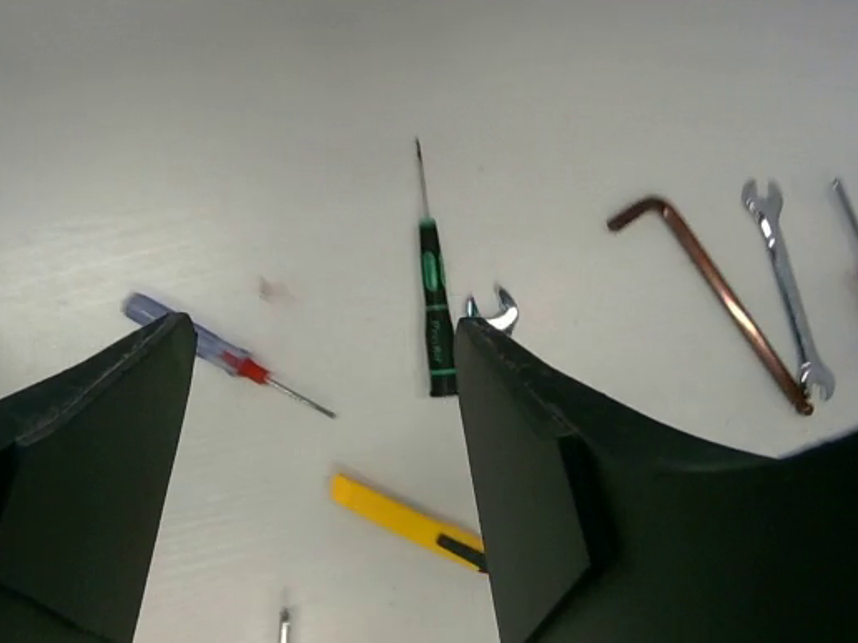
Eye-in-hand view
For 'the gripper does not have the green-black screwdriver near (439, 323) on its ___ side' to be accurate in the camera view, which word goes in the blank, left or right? left
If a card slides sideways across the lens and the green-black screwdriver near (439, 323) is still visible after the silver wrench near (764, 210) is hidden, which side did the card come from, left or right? right
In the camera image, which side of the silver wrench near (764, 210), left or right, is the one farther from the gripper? right
